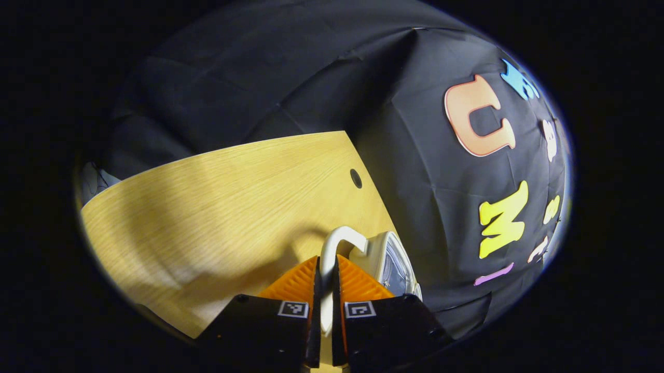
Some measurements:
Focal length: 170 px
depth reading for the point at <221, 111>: 0.34 m.
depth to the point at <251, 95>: 0.34 m.
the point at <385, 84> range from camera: 0.35 m.
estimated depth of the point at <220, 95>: 0.30 m.
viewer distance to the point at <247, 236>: 0.12 m.
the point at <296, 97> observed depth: 0.42 m.
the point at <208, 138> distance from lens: 0.40 m.
